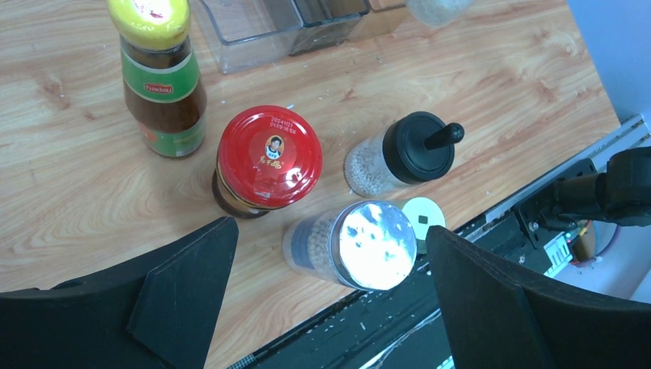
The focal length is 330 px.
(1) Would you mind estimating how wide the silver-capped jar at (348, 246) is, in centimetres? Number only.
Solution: 5.0
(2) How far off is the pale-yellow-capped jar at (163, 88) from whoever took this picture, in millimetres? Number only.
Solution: 183
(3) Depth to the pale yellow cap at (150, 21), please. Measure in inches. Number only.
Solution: 5.5
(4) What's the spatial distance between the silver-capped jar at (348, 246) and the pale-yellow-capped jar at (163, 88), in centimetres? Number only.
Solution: 13.9
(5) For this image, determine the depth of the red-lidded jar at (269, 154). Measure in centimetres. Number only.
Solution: 20.6
